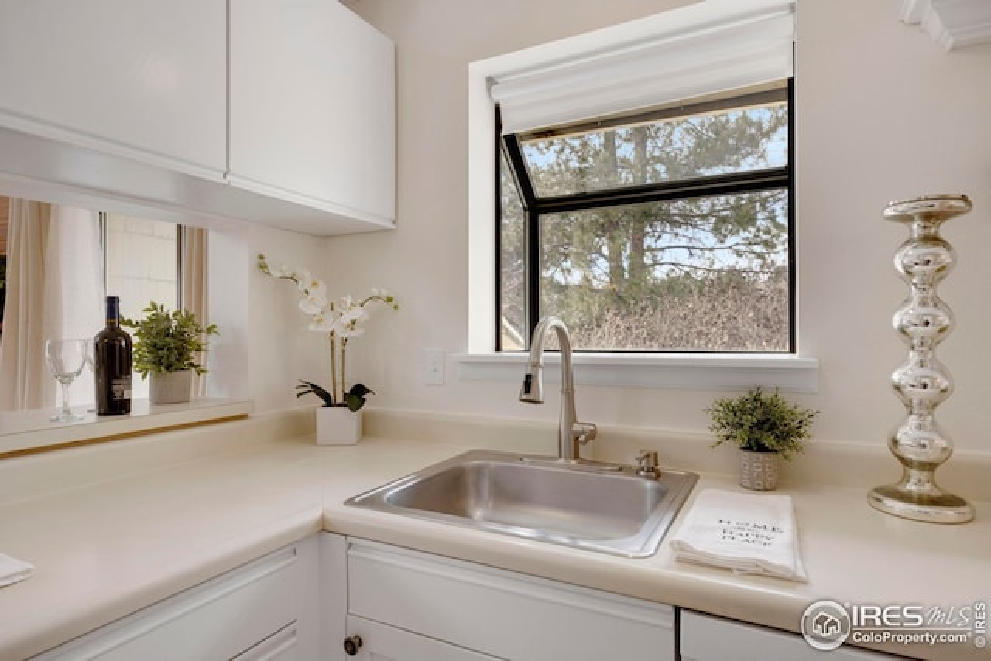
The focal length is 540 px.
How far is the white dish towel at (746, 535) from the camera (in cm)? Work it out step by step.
Endpoints: (670, 543), (803, 563)
Physical size ≈ 21.2 cm
Apparent size = √((803 - 670)² + (563 - 543)²) = 134 px
Distance from the camera = focal length · physical size / apparent size = 540 · 21.2 / 134 = 85.4 cm
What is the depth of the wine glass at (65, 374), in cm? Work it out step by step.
Endpoints: (65, 338), (68, 422)
Physical size ≈ 19.9 cm
Apparent size = √((68 - 65)² + (422 - 338)²) = 84 px
Distance from the camera = focal length · physical size / apparent size = 540 · 19.9 / 84 = 127.9 cm
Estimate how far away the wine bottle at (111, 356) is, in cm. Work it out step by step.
Endpoints: (113, 295), (113, 416)
Physical size ≈ 30.6 cm
Apparent size = 416 - 295 = 121 px
Distance from the camera = focal length · physical size / apparent size = 540 · 30.6 / 121 = 136.6 cm
